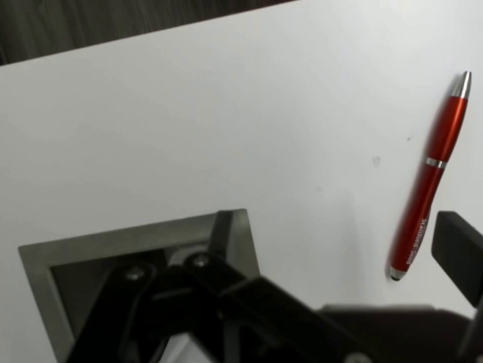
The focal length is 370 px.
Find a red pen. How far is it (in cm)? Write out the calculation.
Position in the image: (429, 186)
Opposite edges: (394, 280), (467, 71)
Apparent size = sqrt((467 - 394)^2 + (280 - 71)^2) = 221 px
Actual size: about 13.8 cm
Distance = focal length * actual size / apparent size = 370 * 13.8 / 221 = 23.1 cm
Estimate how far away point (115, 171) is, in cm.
24.4
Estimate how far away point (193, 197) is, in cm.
24.5
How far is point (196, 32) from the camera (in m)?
0.223
